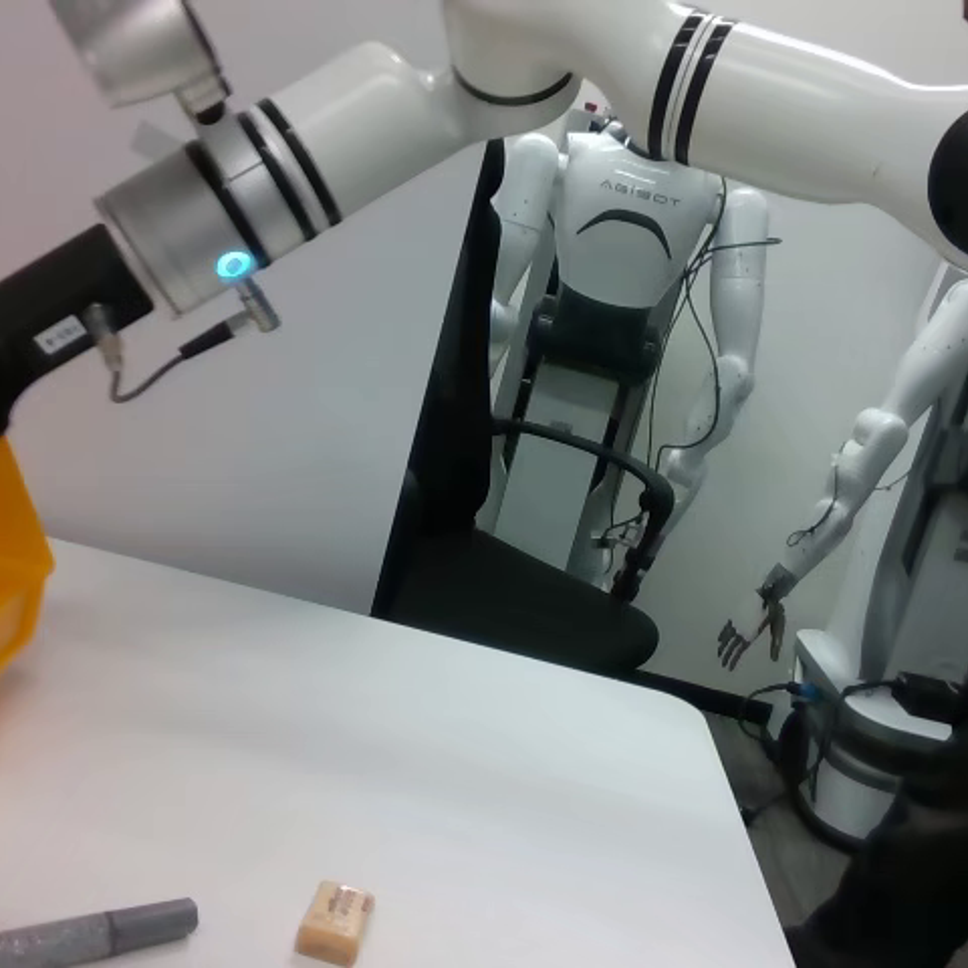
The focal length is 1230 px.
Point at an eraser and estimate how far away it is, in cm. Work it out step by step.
Location: (333, 920)
Opposite edges: (306, 915), (364, 932)
Apparent size = sqrt((364 - 306)^2 + (932 - 915)^2) = 60 px
Real size: about 2.2 cm
Depth = focal length * real size / apparent size = 1230 * 2.2 / 60 = 45.1 cm
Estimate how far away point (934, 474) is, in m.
2.582
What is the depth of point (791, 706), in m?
2.820
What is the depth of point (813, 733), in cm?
263.7
